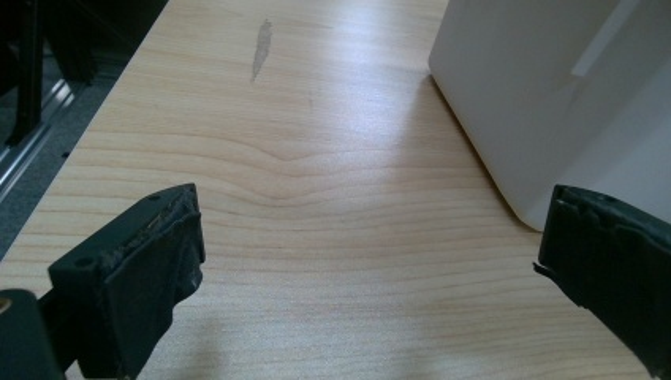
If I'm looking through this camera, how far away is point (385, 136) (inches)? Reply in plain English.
Close to 7.6 inches.

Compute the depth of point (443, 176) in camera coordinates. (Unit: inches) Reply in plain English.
Maybe 7.1 inches.

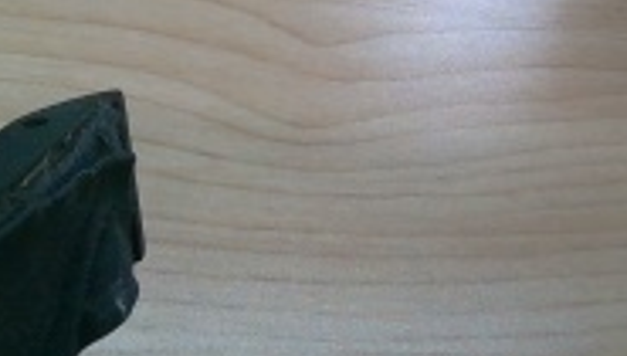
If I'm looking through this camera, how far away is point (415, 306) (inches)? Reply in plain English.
Close to 5.1 inches.

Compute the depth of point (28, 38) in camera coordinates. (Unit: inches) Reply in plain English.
Maybe 6.2 inches.

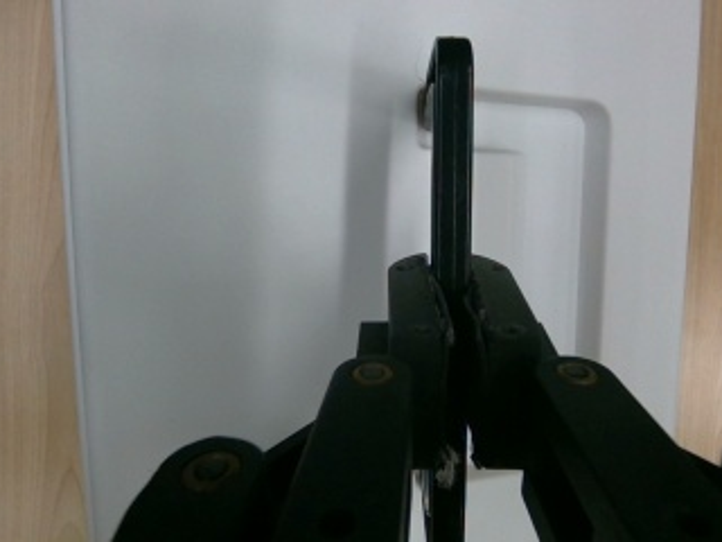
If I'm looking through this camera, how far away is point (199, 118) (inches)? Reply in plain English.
Close to 10.7 inches.

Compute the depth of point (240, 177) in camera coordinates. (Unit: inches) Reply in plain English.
Maybe 10.9 inches.

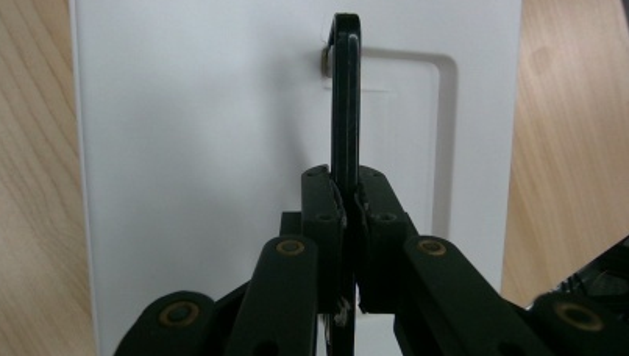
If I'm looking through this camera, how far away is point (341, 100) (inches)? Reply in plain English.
Close to 3.7 inches.

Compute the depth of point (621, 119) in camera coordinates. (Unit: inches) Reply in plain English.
Maybe 10.6 inches.

